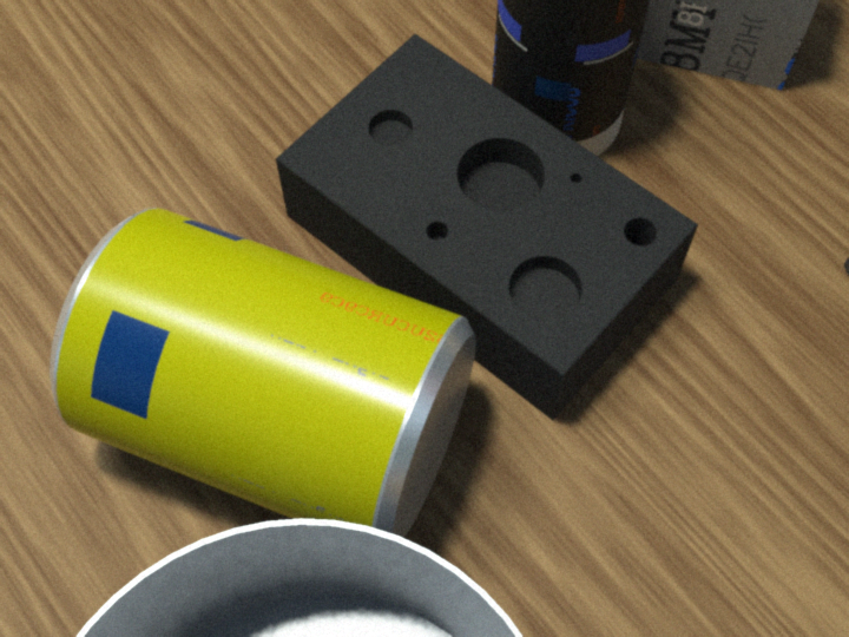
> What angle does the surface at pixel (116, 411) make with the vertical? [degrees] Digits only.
28
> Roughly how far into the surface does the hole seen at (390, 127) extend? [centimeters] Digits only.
0.6
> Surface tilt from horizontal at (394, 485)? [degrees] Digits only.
62
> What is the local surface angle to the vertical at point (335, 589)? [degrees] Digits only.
2
